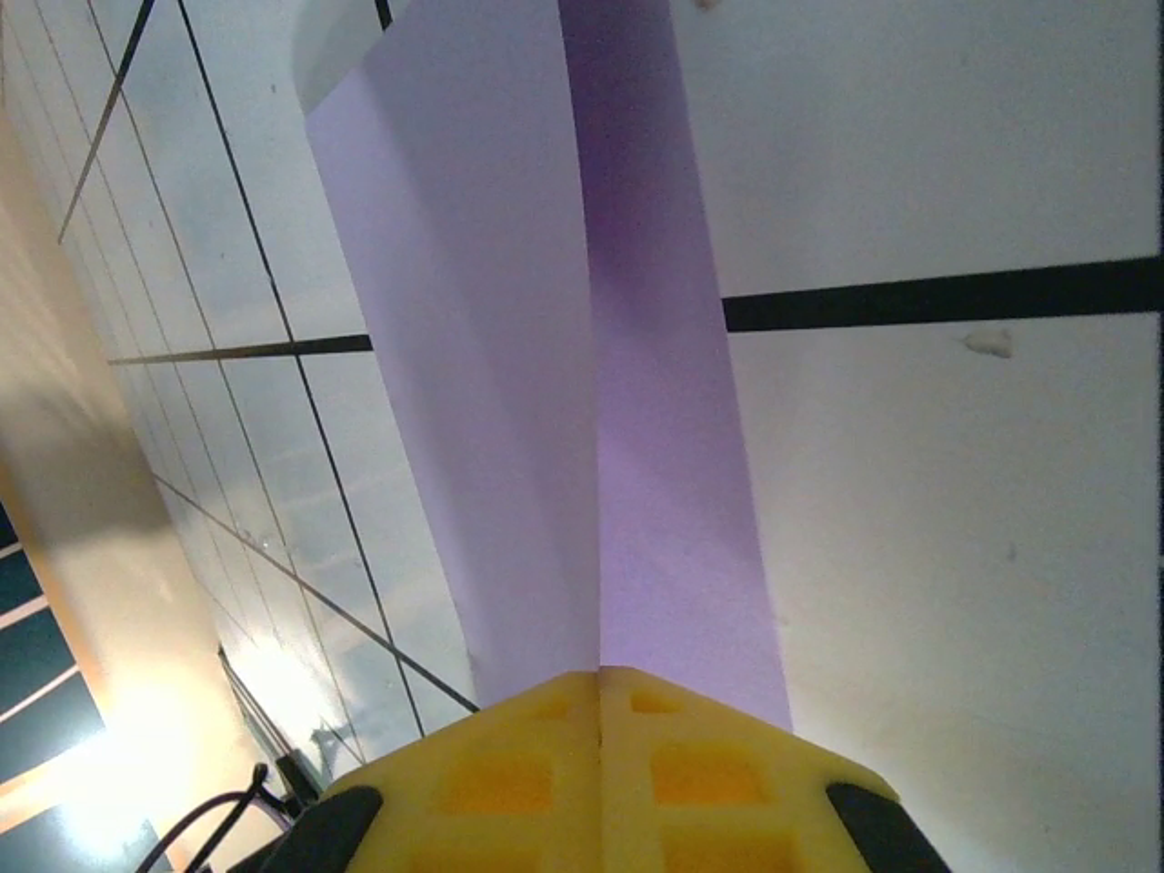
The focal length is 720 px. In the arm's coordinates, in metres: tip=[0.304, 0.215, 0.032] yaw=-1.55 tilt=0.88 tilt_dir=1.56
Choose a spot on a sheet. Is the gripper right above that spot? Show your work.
Sheet: pixel (601, 364)
Going straight down, the gripper lands at: (700, 642)
Error right in the image ≈ -0.018 m
Error up in the image ≈ 0.038 m
Image right, in the arm's axes = (cos(yaw), sin(yaw)) = (cos(-1.55), sin(-1.55)) = (0.021, -1.000)
Image up, in the arm's axes = (-sin(yaw), cos(yaw)) = (1.000, 0.021)
Move = error right * image right + error up * image up = -0.018 * (0.021, -1.000) + 0.038 * (1.000, 0.021) = (0.038, 0.019) m
Goal = tip + move = (0.304, 0.215) + (0.038, 0.019) = (0.342, 0.234) m
Distance to move = sqrt(0.038^2 + 0.019^2) = 0.042 m
Lined up (within 0.02 m)? 0.042 >= 0.02, so no
